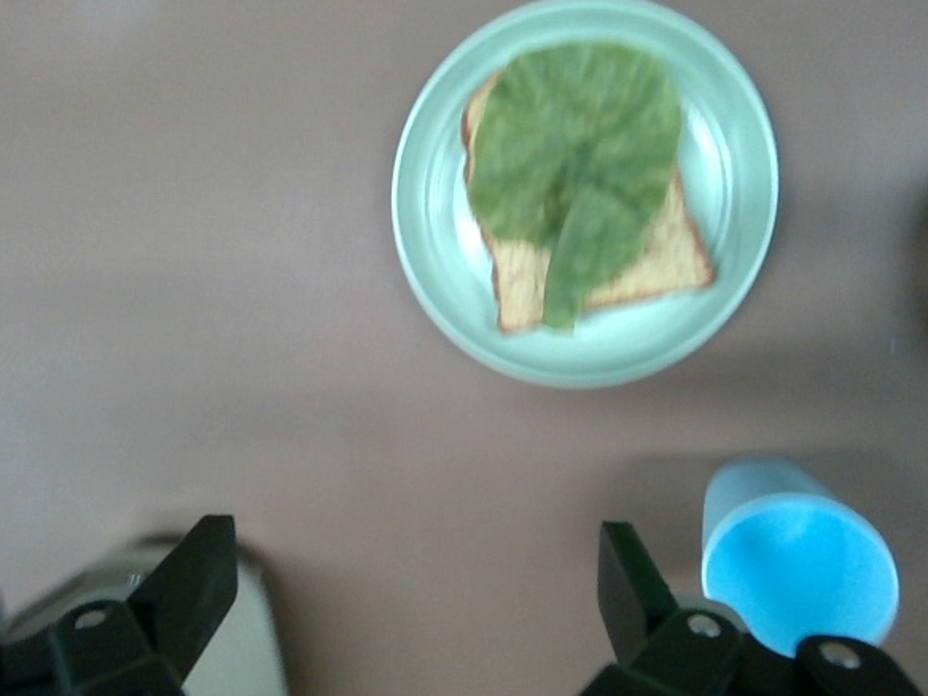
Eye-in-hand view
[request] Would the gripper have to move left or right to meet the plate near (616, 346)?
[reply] right
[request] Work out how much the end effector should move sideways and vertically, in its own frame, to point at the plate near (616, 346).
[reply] right 9.8 cm, up 3.2 cm
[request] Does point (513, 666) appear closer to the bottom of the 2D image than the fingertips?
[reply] yes
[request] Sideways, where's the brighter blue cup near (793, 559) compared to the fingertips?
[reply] right 19.1 cm
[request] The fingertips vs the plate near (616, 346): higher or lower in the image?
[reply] lower
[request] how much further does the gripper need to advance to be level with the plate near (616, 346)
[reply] 18.0 cm
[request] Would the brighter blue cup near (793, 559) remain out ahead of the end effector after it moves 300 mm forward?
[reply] no
